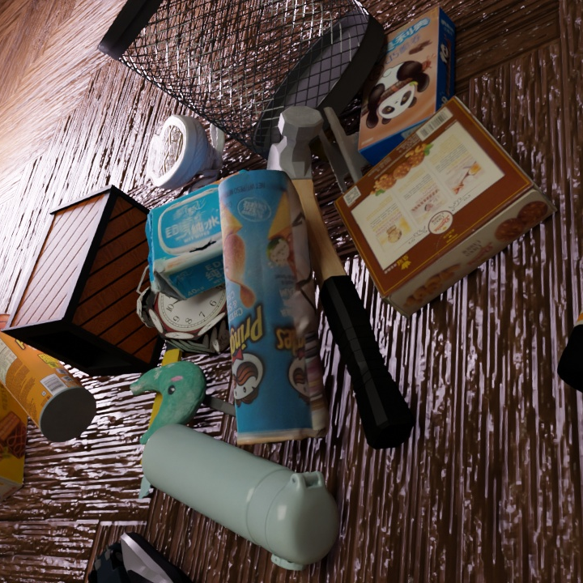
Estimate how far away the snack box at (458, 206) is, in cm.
63.4
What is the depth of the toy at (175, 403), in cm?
76.4
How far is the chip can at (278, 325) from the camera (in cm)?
63.7
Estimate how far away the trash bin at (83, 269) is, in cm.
90.0
